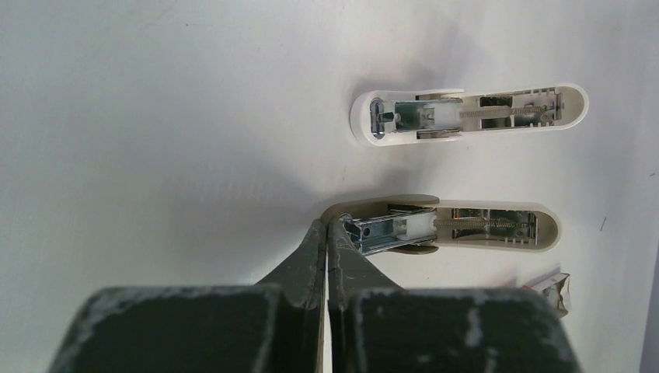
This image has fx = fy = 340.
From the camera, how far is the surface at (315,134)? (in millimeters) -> 152mm.
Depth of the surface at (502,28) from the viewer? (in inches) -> 9.3in.
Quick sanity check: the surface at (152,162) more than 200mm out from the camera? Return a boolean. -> False
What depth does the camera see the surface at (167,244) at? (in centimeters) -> 11.9cm.
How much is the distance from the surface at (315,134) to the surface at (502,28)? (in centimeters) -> 17.9cm.
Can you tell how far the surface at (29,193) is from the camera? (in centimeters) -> 9.6cm.
